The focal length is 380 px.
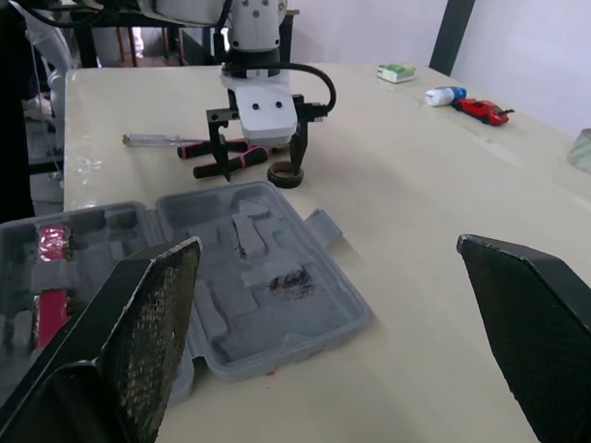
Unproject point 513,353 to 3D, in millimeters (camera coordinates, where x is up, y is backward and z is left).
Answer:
(-27, -77, -45)

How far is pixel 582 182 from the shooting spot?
1.821ft

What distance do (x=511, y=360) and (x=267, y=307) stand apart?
0.709ft

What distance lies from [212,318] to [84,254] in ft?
0.402

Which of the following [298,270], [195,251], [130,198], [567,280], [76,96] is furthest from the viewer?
[76,96]

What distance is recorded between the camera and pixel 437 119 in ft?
2.275

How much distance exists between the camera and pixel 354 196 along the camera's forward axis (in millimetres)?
443

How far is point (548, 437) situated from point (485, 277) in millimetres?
34

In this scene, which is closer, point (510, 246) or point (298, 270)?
point (510, 246)

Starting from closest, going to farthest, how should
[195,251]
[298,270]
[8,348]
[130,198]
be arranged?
[195,251] < [8,348] < [298,270] < [130,198]

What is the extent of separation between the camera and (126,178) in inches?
16.45

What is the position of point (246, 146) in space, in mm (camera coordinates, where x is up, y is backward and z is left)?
(95, -483, 63)

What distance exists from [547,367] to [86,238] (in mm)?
330

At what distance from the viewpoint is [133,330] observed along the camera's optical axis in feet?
0.205

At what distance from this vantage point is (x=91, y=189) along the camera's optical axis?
393 millimetres

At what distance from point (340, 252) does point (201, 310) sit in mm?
146

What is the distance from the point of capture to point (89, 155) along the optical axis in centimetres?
44.7

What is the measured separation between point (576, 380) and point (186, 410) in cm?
21.3

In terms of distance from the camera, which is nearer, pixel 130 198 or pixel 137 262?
pixel 137 262

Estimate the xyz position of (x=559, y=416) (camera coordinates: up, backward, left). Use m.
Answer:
(-0.034, -0.065, -0.045)

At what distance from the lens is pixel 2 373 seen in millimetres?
212

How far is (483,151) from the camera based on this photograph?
60.2cm

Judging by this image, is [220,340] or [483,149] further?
[483,149]
